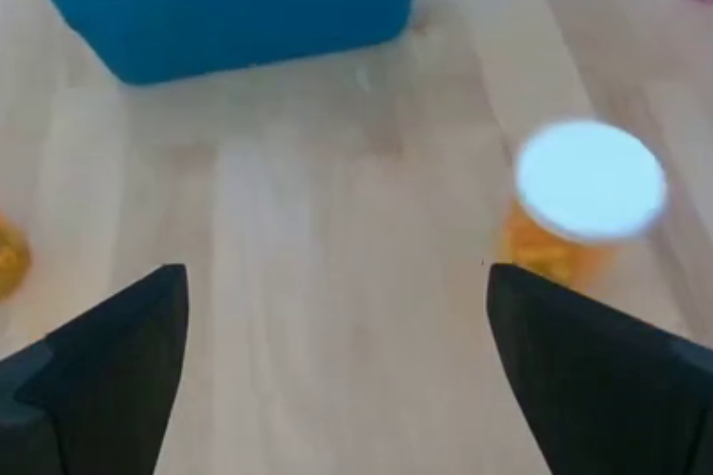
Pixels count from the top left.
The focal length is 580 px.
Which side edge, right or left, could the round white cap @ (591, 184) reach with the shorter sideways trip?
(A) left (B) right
B
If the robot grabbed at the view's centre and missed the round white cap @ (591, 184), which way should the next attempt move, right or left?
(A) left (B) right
B
